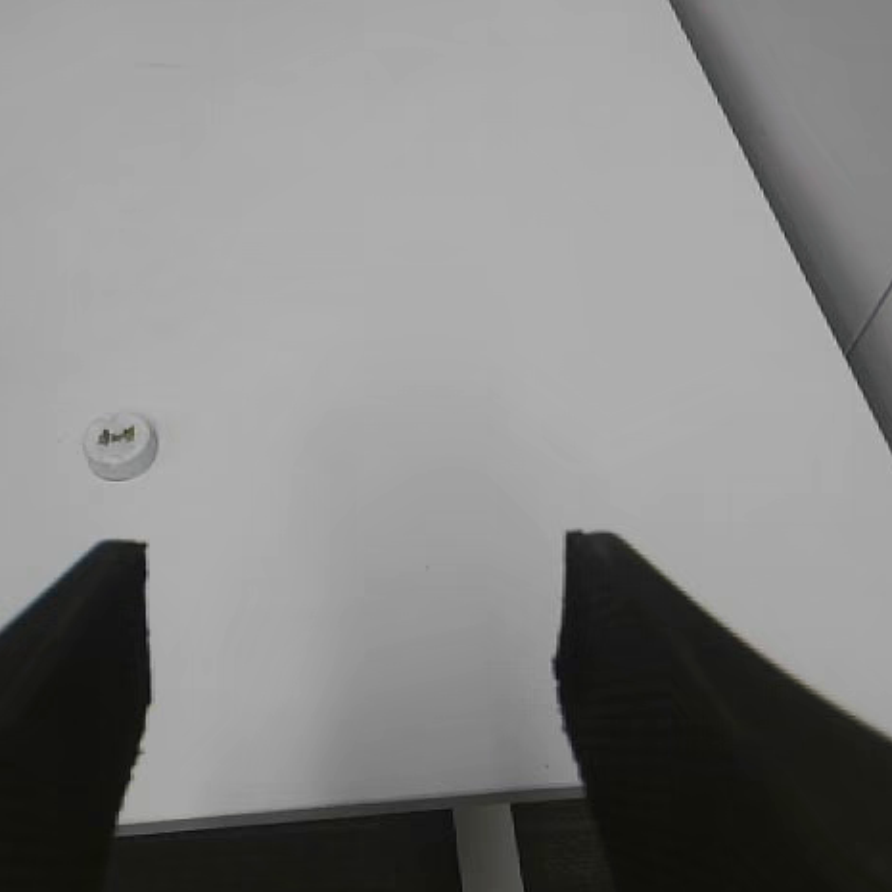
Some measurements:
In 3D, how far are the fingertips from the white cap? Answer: Roughly 28.9 cm.
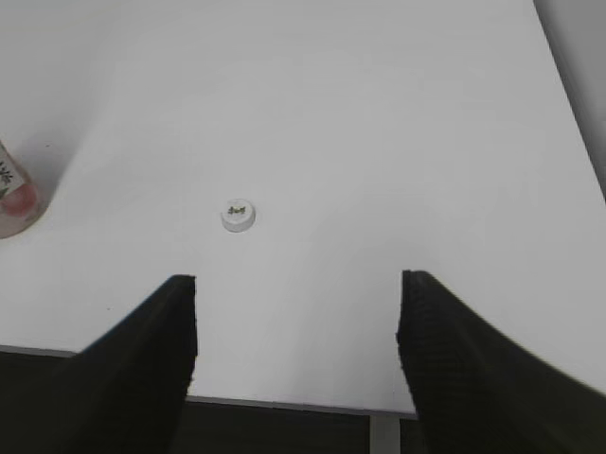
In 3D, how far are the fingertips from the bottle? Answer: Roughly 34.3 cm.
